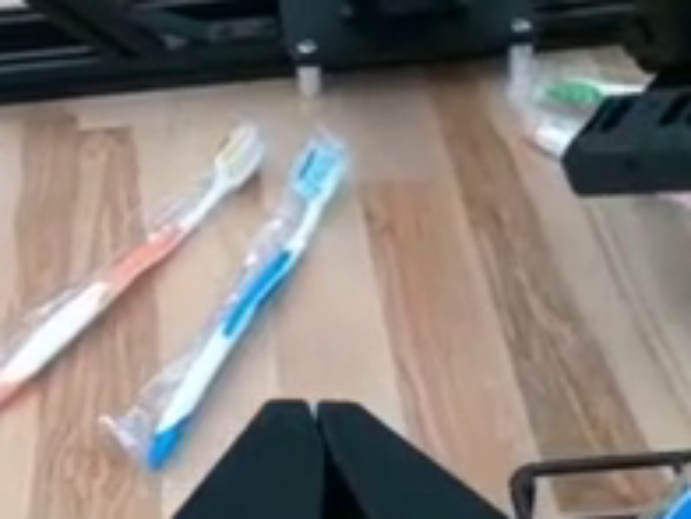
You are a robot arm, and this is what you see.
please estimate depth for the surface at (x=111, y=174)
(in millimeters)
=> about 535 millimeters
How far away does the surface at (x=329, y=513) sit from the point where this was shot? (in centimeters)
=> about 8.6 centimeters
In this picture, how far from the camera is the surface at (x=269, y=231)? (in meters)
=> about 0.494 meters
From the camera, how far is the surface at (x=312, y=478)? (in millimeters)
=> about 85 millimeters
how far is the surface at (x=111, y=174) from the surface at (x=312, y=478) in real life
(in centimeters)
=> about 46.6 centimeters
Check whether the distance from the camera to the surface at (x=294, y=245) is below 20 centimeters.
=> no
